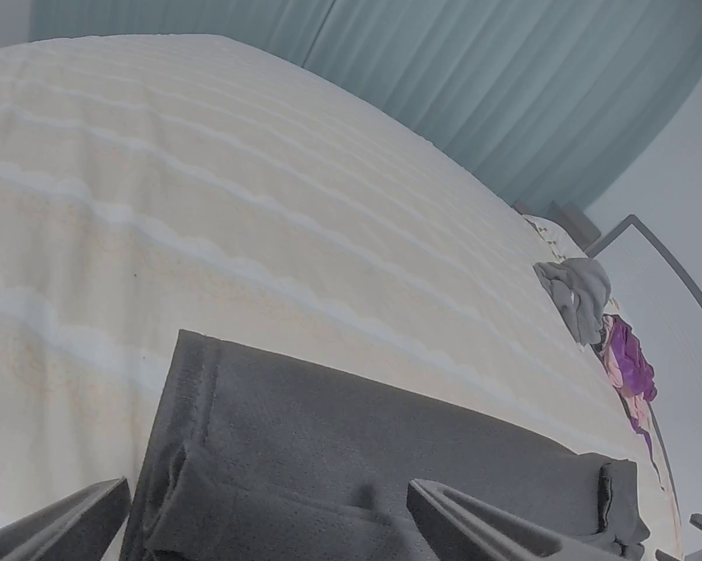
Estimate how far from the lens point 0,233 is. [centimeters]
8.2 centimeters
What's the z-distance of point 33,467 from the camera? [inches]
1.8 inches
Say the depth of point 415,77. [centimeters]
134.6 centimeters
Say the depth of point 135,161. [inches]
6.6 inches
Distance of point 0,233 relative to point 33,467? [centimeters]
11.3 centimeters
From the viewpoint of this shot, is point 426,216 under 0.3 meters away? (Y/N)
N
